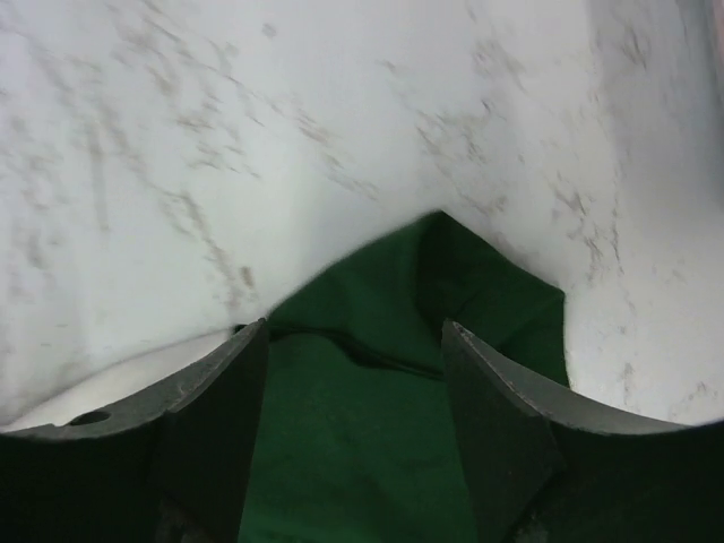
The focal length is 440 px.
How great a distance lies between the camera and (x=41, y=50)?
32.8 cm

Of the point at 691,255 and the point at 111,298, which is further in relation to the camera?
the point at 111,298

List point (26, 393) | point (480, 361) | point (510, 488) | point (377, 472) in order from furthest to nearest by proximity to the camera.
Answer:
point (26, 393) → point (377, 472) → point (480, 361) → point (510, 488)

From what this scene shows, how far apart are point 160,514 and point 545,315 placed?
19.5 centimetres

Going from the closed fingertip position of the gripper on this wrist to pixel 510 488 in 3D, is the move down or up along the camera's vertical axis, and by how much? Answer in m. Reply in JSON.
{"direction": "down", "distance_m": 0.020}

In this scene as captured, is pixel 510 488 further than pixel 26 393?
No

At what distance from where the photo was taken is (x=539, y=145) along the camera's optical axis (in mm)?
224

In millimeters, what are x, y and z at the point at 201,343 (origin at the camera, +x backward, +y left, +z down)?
(-290, 104, 46)

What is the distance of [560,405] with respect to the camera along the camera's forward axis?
80 mm

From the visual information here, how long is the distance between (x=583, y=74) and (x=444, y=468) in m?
0.21

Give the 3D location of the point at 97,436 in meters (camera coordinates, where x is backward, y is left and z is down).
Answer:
(-0.060, 0.036, 0.022)

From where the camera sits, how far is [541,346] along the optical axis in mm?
220

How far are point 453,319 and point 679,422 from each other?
0.381ft

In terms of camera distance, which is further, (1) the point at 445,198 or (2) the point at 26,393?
(2) the point at 26,393

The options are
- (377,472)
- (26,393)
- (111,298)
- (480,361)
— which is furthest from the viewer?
(26,393)

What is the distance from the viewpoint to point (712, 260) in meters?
0.20

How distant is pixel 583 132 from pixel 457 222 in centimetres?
7.5

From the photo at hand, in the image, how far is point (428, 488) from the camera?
0.23 metres

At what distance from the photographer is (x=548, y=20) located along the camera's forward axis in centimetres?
22.1

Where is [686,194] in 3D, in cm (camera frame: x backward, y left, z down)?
(-20.5, -15.3, -3.7)

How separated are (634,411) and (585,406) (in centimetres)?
16.9

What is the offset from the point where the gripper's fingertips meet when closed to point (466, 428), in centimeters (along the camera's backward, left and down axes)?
(3.2, -3.0, 2.1)

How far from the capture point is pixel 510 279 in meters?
0.22

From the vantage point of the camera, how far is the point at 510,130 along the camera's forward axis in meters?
0.23

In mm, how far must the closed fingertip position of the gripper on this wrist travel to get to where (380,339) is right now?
83

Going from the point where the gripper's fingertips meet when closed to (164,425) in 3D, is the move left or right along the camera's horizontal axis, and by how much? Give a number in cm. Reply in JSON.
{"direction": "left", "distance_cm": 3.0}

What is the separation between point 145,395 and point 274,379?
0.17 m
